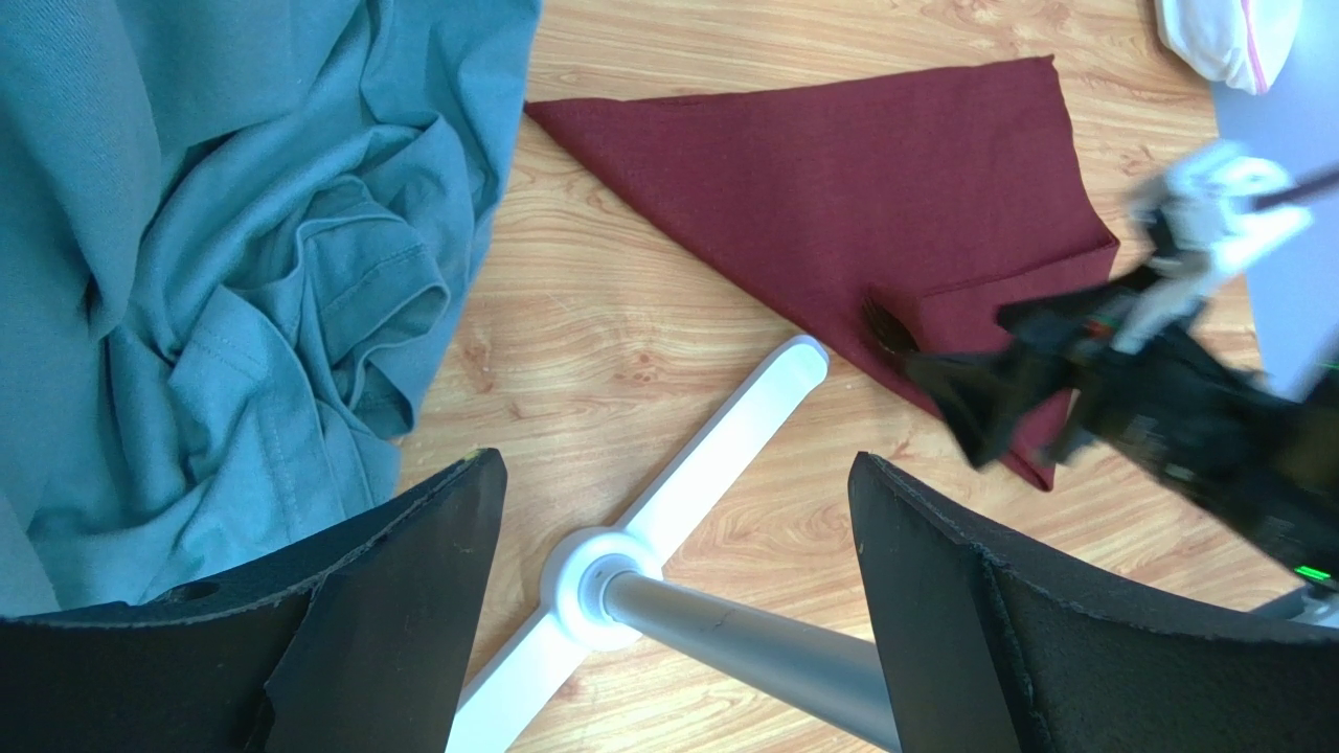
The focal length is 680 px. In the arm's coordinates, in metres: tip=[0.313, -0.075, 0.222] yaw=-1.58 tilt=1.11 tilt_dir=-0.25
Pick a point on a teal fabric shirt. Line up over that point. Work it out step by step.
Teal fabric shirt: at (257, 144)
Going straight down, the gripper lands at: (495, 487)
Gap right in the picture ≈ -0.113 m
Gap up in the picture ≈ 0.139 m
Picture right, in the arm's axes = (cos(yaw), sin(yaw)) = (cos(-1.58), sin(-1.58)) = (-0.009, -1.000)
Picture up, in the arm's axes = (-sin(yaw), cos(yaw)) = (1.000, -0.009)
Move = gap right × picture right + gap up × picture up = -0.113 × (-0.009, -1.000) + 0.139 × (1.000, -0.009) = (0.140, 0.112) m
Goal = tip + move = (0.313, -0.075) + (0.140, 0.112) = (0.453, 0.037) m
Length of the move = √(0.140² + 0.112²) = 0.179 m
Lined up to begin with (within 0.02 m)? 0.179 ≥ 0.02, so no
